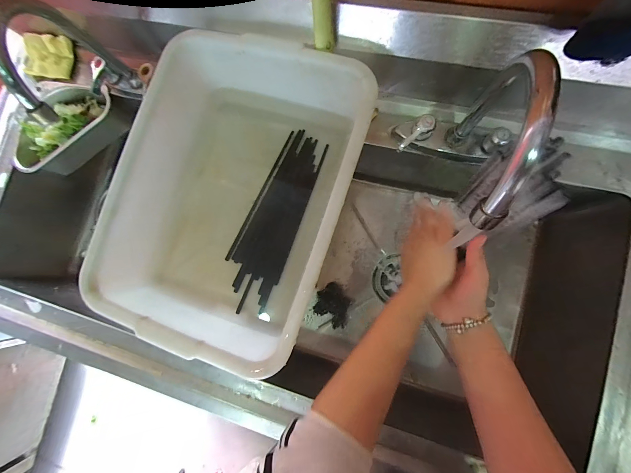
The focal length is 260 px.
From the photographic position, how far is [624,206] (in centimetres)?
37.9

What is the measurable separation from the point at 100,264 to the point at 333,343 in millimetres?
453

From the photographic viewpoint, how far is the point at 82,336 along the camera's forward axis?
443 mm

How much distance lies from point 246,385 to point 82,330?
0.978ft

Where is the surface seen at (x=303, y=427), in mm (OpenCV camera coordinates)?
(-12, 197, 273)

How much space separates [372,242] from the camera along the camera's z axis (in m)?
0.596

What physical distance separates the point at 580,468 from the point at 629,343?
0.574 feet

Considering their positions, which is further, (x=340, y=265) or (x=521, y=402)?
(x=340, y=265)

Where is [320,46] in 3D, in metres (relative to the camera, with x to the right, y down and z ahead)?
(0.006, -0.237, 0.331)

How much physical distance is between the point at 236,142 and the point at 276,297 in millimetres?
269

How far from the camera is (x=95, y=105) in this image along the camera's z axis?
543 millimetres

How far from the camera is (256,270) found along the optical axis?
41.6cm

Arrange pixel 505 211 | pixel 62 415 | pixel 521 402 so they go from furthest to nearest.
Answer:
pixel 62 415 → pixel 521 402 → pixel 505 211

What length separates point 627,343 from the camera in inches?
13.66

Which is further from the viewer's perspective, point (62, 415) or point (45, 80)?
point (62, 415)

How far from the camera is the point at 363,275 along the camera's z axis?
23.08 inches

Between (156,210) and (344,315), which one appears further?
(344,315)

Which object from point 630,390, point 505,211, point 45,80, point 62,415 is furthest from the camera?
point 62,415

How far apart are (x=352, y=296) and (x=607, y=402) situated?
0.393 meters

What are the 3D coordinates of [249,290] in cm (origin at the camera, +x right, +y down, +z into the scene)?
(-10.3, 8.5, 41.5)

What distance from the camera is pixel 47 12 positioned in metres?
0.328

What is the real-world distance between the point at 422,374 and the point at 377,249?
0.896 feet

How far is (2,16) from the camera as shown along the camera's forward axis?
28.6 centimetres
